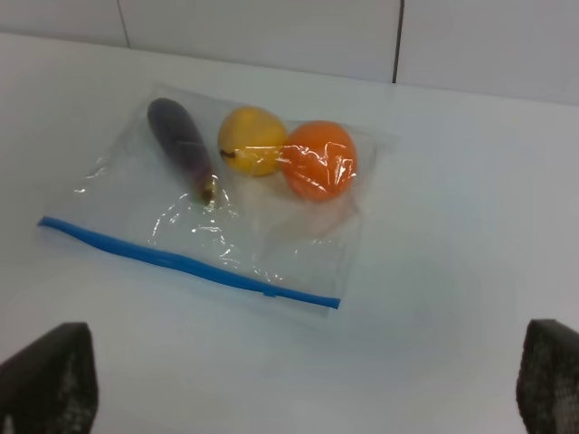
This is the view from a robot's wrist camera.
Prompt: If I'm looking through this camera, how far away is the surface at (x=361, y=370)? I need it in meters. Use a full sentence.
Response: The surface at (x=361, y=370) sits 0.41 meters from the camera.

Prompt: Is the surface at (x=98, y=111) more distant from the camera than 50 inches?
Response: No

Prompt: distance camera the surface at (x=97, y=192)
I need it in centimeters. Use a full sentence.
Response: The distance from the camera to the surface at (x=97, y=192) is 57 centimeters.

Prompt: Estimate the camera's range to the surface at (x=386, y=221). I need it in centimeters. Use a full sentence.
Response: In camera coordinates, the surface at (x=386, y=221) has a depth of 52 centimeters.

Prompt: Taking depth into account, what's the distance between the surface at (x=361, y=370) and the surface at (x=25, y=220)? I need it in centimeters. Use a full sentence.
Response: Going straight from the surface at (x=361, y=370) to the surface at (x=25, y=220) covers 36 centimeters.

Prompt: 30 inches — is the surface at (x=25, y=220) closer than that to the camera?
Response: Yes

